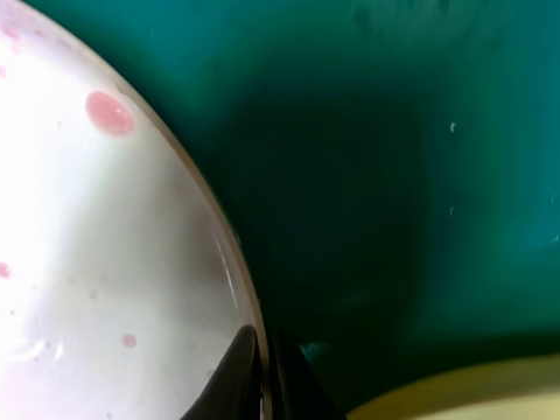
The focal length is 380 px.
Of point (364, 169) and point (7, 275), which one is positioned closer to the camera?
point (364, 169)

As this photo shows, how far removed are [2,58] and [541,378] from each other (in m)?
0.164

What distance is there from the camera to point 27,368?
13.3 cm

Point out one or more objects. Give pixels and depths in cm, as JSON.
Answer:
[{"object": "tray floor", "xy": [454, 152], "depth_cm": 8.5}]

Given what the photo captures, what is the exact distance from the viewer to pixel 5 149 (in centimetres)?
11.2

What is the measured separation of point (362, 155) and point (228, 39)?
0.041 metres

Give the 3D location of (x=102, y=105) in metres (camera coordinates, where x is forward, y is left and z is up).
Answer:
(0.100, 0.048, 0.028)

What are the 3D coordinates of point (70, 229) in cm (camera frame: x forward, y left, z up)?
(11.4, 6.5, -0.6)

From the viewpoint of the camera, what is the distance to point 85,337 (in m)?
0.123

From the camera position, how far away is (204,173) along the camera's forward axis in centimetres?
9.8

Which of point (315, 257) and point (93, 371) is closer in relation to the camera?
point (315, 257)

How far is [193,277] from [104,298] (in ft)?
0.109

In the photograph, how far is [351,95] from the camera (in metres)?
0.085

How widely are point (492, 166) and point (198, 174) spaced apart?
6.9 cm

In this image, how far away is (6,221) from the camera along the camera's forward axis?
11.9cm

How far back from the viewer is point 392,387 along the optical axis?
103mm

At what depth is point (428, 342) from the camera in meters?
0.097

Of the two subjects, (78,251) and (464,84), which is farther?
(78,251)
